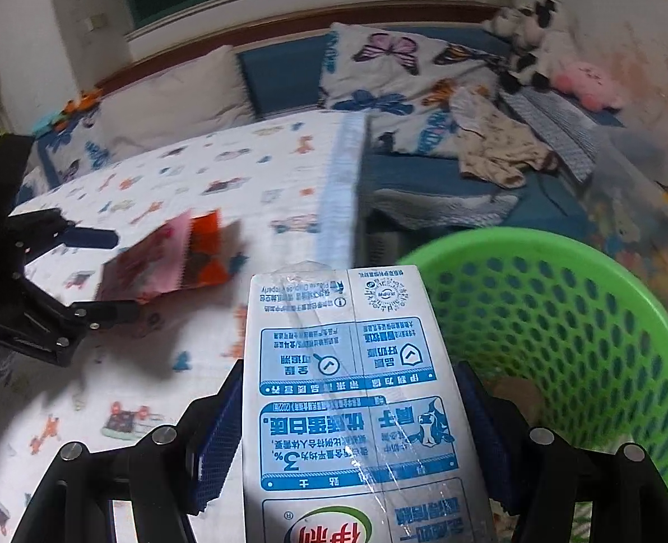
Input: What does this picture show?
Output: A robotic gripper holds a printed carton in a lived-in room, with a perforated basket beside it and a patterned tablecloth behind.
Input: Answer this for the image: the blue-and-white milk carton at (356, 437) closer to the camera than the green plastic basket at (602, 353)? Answer yes or no.
Output: yes
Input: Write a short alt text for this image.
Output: A black gripper holding a blue-and-white carton next to a green basket.
Input: Please compute the straight-line distance between pixel (316, 177) and the green plastic basket at (602, 353). A rough figure will do.
Output: 34 centimetres
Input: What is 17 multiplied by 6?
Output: 17 multiplied by 6 is 102.
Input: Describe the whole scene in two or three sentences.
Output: In the foreground, black gripper jaws hold a white carton with blue printing, which appears upside down, beside a bright green basket with holes in its sides. A table covered with a patterned white cloth has a pink and orange packet on it, and part of another black robotic arm reaches in from the left. Behind it is a blue couch with cushions, crumpled cloth and stuffed toys.
Input: The blue-and-white milk carton at (356, 437) from pixel (341, 224), distance? A rough figure will do.
Output: 23 centimetres
